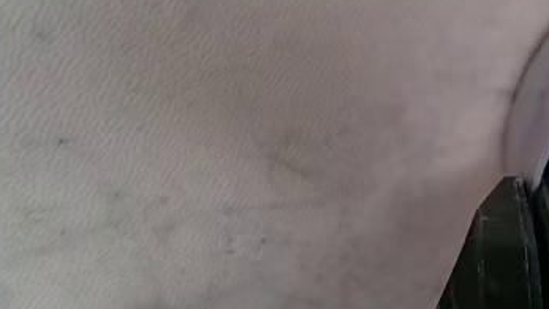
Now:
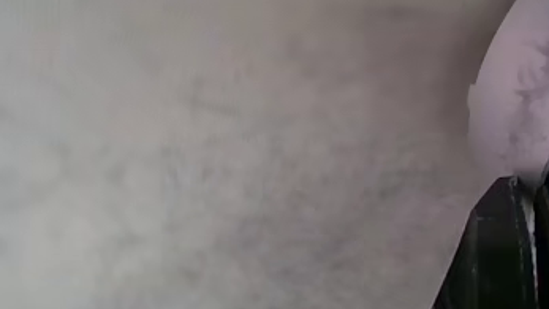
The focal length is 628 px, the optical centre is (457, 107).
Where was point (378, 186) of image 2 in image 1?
hidden
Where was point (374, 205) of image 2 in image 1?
hidden
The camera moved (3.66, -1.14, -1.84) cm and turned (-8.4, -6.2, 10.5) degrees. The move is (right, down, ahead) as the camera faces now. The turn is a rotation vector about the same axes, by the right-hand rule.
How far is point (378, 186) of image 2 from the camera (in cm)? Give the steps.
Match in image 1: hidden, so can't triangulate
Depth by eye ≈ 14.0 cm
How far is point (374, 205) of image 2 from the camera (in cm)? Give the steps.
Match in image 1: hidden, so can't triangulate
Depth by eye ≈ 14.1 cm
